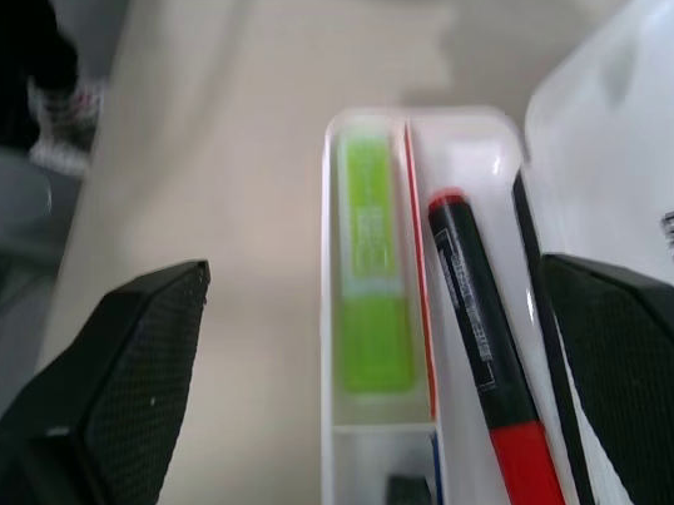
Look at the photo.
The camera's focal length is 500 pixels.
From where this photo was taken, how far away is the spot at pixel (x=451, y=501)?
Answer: About 17.6 cm.
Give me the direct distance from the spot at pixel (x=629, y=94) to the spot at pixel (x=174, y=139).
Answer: About 19.6 cm.
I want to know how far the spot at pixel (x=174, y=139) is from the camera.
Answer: About 24.3 cm.
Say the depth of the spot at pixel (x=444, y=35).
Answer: About 26.9 cm.
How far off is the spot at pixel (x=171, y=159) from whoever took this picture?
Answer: About 23.9 cm.
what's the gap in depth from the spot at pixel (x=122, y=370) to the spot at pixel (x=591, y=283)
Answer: About 2.0 cm.
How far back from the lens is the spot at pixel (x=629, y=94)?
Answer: About 16.4 cm.
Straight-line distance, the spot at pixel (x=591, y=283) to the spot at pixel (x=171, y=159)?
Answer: About 20.5 cm.
